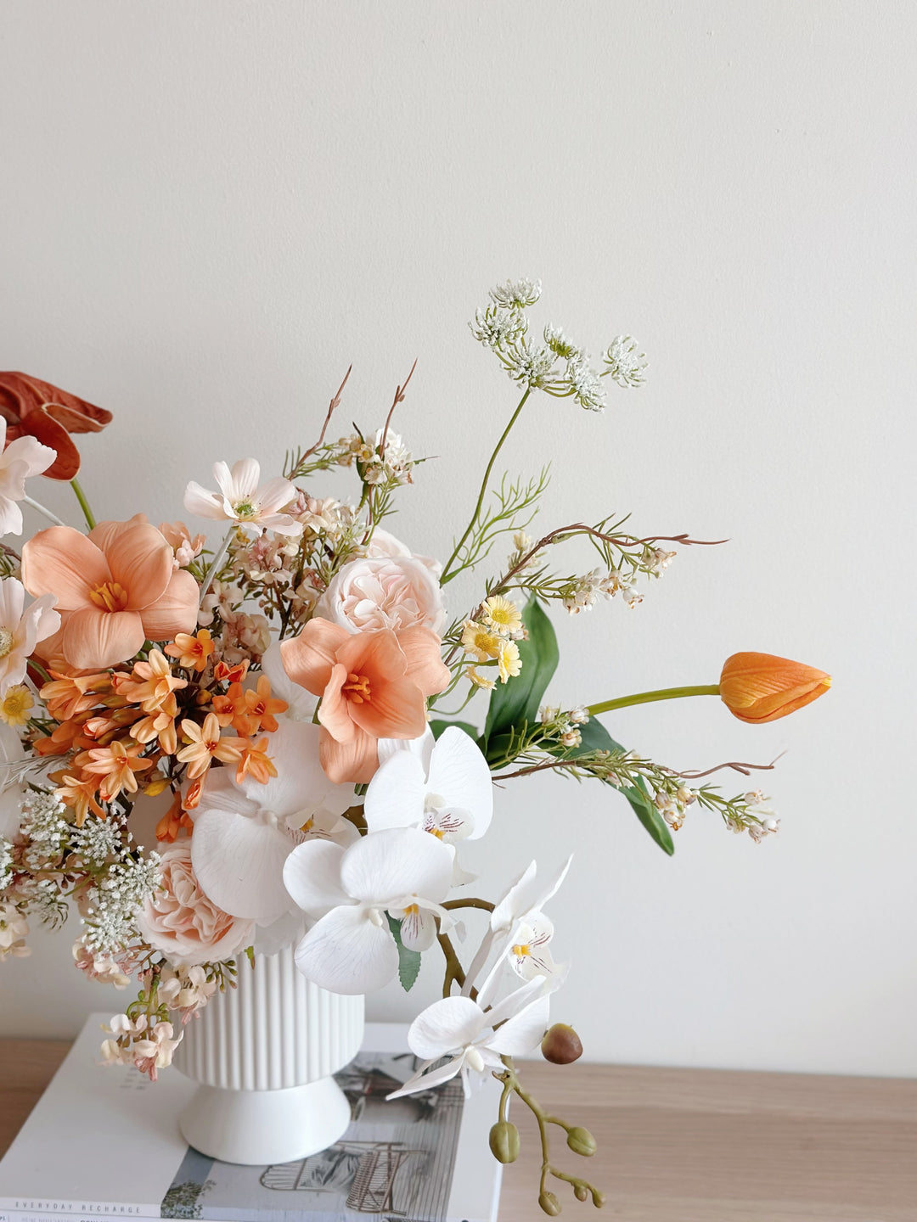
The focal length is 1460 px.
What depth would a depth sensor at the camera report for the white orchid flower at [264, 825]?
79.7cm
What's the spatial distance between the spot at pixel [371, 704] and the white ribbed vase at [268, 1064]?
28.6cm
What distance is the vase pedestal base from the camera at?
94.6cm
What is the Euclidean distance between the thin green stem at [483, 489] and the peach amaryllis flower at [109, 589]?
22.2cm
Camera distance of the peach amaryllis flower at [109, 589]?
79.5cm
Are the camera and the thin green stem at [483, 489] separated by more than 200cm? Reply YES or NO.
NO
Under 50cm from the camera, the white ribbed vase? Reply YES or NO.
NO
